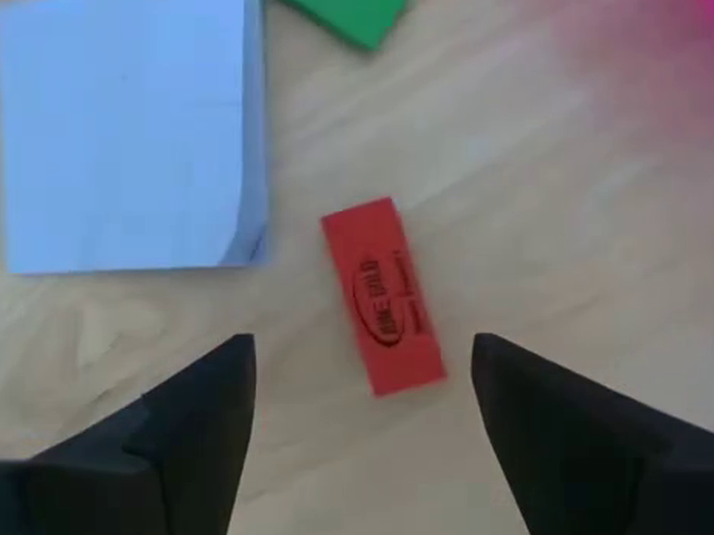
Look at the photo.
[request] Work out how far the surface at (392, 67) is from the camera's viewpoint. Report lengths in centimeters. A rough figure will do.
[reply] 14
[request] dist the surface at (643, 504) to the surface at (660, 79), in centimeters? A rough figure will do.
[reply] 12
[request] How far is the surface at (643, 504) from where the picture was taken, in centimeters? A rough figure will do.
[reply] 6
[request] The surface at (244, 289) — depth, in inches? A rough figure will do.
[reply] 5
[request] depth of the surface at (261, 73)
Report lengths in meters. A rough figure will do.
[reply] 0.13
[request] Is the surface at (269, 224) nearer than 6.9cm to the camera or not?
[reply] nope
